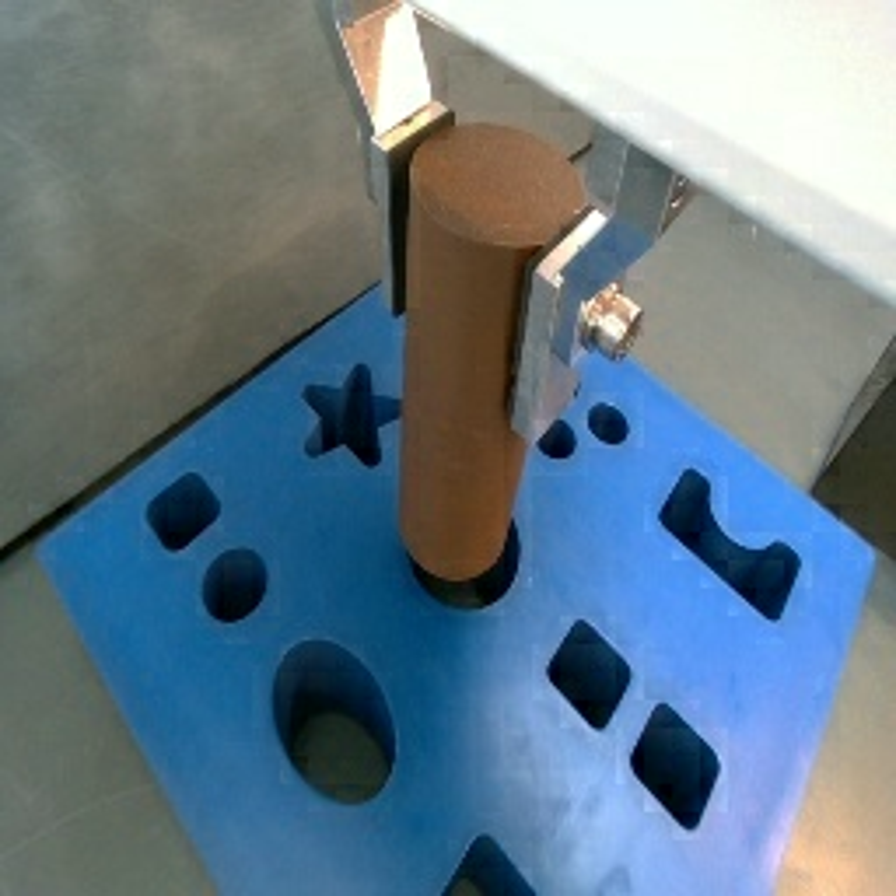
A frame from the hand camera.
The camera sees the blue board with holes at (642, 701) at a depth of 18.0 cm.
